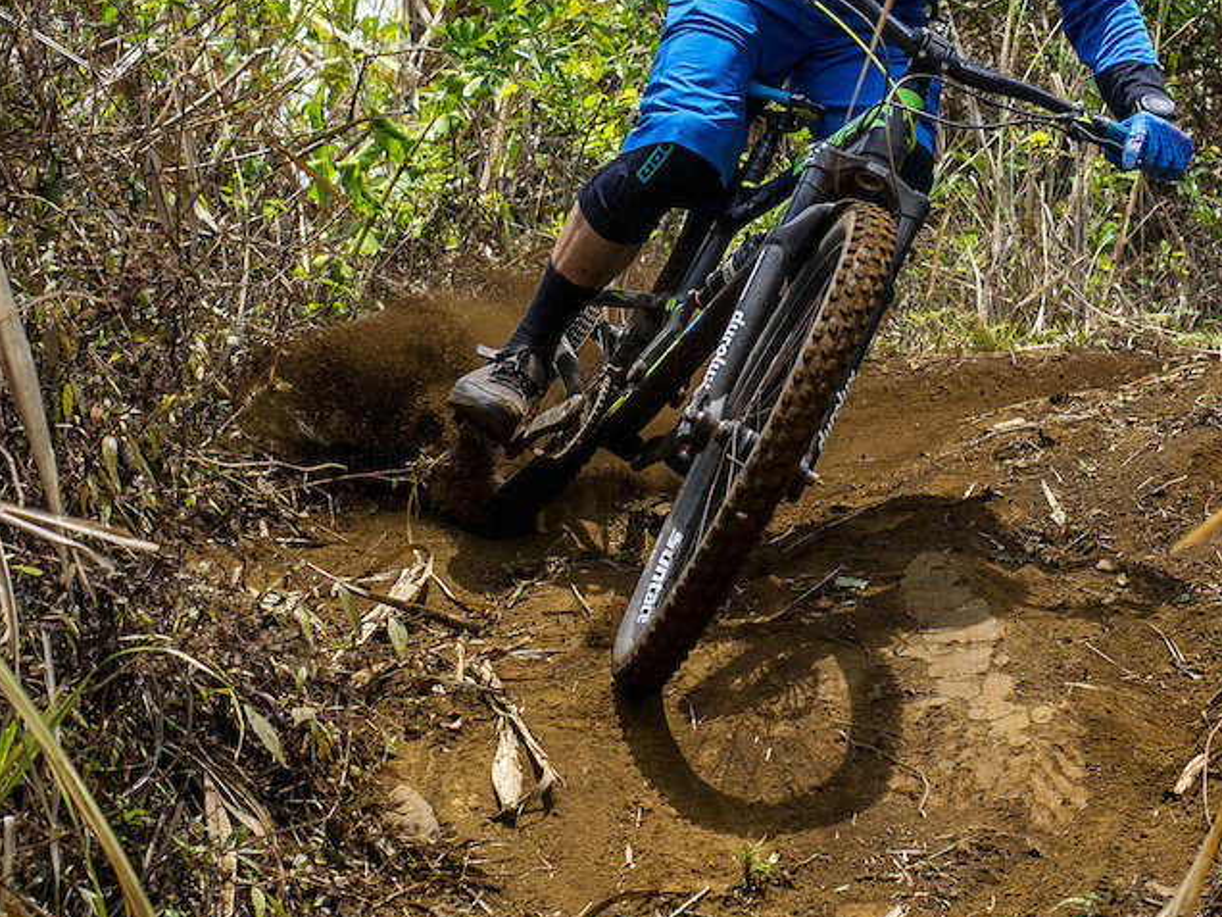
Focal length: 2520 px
i wonder if the bike frame is wider than 0.5 metres -> No
What's the camera's distance to the mountain bike? In meters, please. Number only. -> 2.76
